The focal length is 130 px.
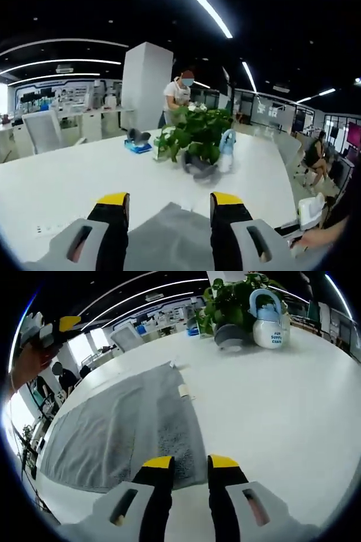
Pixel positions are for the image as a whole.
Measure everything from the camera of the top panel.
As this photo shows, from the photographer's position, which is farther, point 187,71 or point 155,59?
point 155,59

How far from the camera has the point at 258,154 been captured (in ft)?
2.743

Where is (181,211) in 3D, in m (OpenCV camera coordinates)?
(0.005, 0.229, 0.334)

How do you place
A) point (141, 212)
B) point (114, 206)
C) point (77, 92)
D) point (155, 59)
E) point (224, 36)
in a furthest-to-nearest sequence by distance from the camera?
point (77, 92) > point (155, 59) > point (224, 36) > point (141, 212) > point (114, 206)

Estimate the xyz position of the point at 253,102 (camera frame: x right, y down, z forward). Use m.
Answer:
(3.886, -1.762, 5.736)

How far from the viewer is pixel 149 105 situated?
311.7 cm

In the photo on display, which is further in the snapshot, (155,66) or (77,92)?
(77,92)

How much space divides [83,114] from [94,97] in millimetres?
959

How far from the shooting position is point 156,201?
362 mm

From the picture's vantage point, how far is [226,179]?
1.691 feet

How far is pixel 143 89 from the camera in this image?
9.473ft

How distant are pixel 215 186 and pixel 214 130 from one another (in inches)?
9.01

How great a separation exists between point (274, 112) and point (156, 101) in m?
5.728

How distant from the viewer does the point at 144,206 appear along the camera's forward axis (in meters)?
0.333

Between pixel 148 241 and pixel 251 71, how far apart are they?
5.466m

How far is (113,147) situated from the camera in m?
0.705

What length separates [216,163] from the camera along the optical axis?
57.4cm
